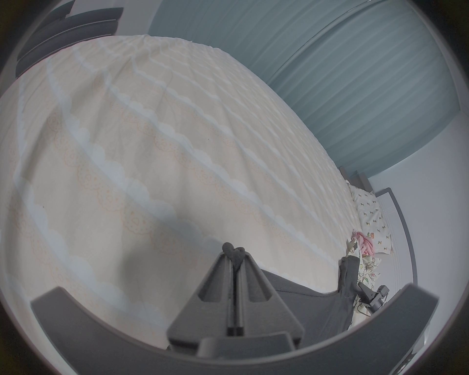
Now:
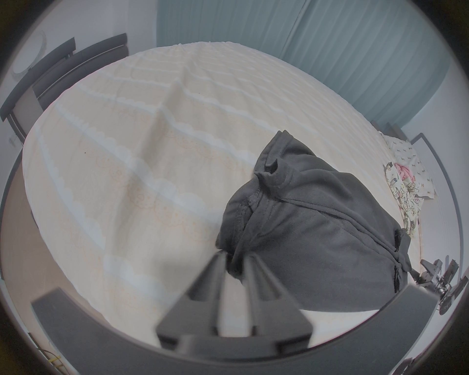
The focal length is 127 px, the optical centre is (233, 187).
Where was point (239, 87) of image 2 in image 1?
[135, 169]
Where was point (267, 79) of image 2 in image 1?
[228, 124]
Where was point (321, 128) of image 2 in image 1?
[284, 250]
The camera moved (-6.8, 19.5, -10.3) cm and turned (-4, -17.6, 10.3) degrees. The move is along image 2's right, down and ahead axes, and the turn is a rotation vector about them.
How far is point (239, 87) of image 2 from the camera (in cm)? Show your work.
In image 1: (135, 169)
Lens distortion: too large to triangulate
Estimated depth ≈ 22.0 cm
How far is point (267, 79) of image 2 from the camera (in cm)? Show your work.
In image 1: (228, 124)
Lens distortion: too large to triangulate
Estimated depth ≈ 29.6 cm
